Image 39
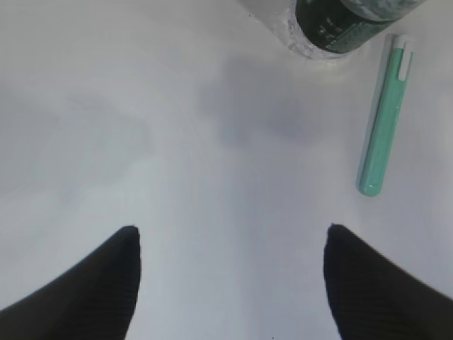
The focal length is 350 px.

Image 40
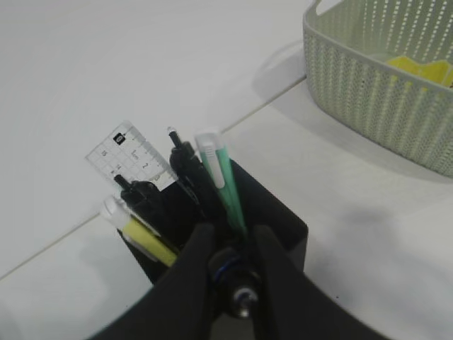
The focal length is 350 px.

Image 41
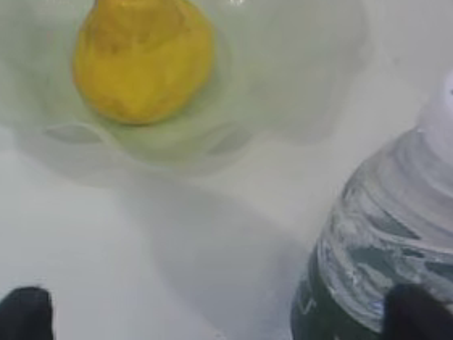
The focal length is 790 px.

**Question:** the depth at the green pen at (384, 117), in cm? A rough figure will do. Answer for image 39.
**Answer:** I'd say 27 centimetres.

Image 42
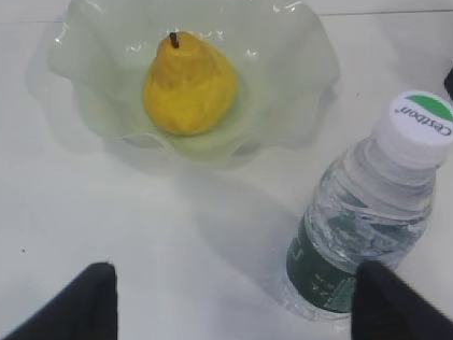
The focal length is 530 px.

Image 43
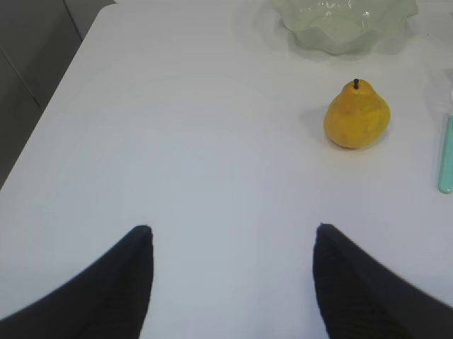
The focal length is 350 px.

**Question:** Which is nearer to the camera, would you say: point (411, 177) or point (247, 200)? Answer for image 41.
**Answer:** The nearer one is point (411, 177).

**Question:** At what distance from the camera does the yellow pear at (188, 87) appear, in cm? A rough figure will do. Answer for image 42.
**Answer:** 37 centimetres.

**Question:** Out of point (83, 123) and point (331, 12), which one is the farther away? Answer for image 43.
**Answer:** That's point (331, 12).

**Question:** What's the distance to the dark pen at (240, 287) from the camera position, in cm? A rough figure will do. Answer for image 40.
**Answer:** It's about 9 centimetres away.

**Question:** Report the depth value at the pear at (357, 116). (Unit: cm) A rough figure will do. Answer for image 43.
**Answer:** Looks like 38 centimetres.

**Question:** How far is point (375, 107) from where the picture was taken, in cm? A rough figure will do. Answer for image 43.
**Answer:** Approximately 38 centimetres.

